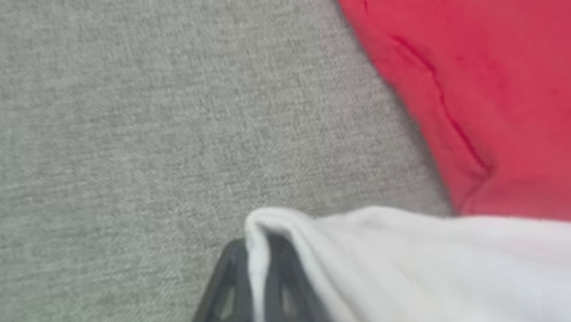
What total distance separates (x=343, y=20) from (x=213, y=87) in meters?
0.044

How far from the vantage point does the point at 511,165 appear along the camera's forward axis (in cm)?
12.2

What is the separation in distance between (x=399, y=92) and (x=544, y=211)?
4.7 centimetres

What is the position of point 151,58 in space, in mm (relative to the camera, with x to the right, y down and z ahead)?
(-36, -27, 136)

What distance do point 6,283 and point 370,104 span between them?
0.097 meters

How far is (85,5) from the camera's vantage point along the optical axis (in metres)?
0.147

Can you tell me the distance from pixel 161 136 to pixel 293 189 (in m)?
0.035

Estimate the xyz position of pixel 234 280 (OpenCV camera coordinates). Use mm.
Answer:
(-9, 22, 89)

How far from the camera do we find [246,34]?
0.143 m

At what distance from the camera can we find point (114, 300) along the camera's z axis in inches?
3.99

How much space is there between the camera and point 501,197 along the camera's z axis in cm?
11.7

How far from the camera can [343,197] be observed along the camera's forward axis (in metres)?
0.117

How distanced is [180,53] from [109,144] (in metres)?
0.033

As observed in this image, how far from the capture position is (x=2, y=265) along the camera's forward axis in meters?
0.104

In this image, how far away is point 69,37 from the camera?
0.457ft

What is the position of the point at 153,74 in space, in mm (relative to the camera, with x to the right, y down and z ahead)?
(-35, -23, 134)

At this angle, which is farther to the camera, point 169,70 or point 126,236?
point 169,70

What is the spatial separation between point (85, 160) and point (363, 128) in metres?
0.069

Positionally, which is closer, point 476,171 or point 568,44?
point 476,171

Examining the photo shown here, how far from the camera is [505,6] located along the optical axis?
0.152m

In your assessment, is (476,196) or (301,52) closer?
(476,196)
